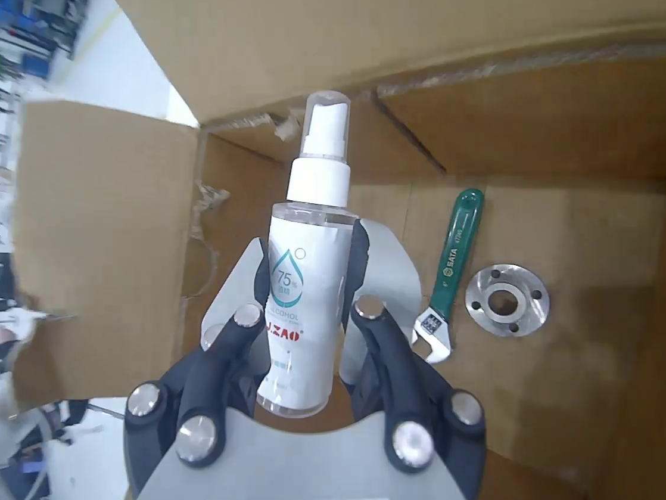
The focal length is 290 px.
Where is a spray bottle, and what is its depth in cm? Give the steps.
Pixel: (310, 229)
Endpoints: (269, 248), (347, 259)
Size in the image = √((347 - 269)² + (259 - 248)²) = 79 px
Real size ≈ 3.3 cm
Depth = focal length × real size / size in the image = 290 × 3.3 / 79 = 12.1 cm
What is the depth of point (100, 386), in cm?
25.3
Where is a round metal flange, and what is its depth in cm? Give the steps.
Pixel: (506, 298)
Endpoints: (507, 264), (507, 336)
Size in the image = 336 - 264 = 72 px
Real size ≈ 5.5 cm
Depth = focal length × real size / size in the image = 290 × 5.5 / 72 = 22.2 cm
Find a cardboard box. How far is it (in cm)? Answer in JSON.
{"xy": [540, 75], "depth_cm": 11.0}
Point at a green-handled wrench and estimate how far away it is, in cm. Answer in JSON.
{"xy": [432, 325], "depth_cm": 24.3}
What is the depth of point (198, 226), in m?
0.284
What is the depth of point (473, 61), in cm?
11.3
